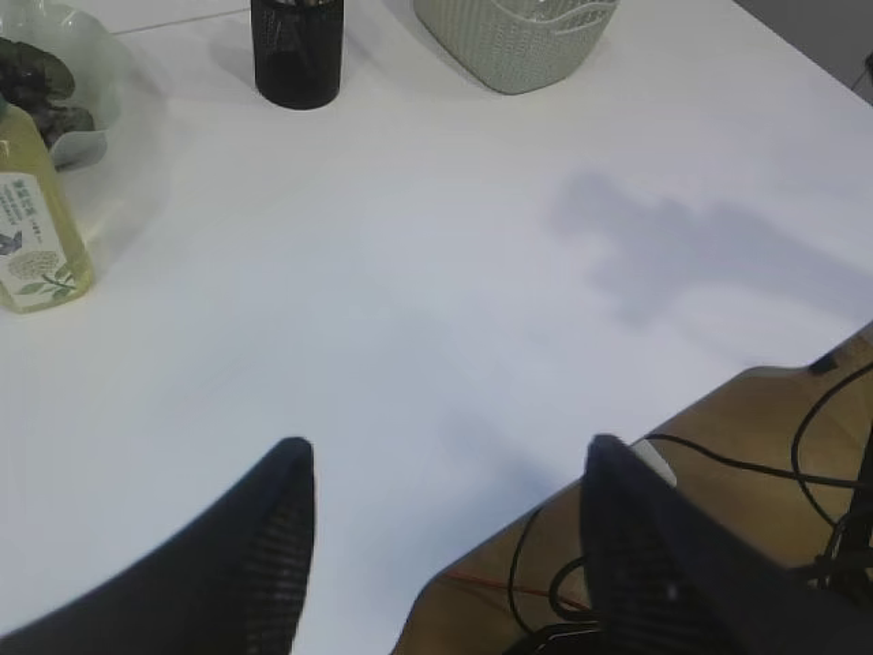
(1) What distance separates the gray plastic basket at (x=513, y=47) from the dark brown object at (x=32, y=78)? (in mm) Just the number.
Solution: 407
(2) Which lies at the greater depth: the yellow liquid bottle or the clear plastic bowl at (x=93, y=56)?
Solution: clear plastic bowl
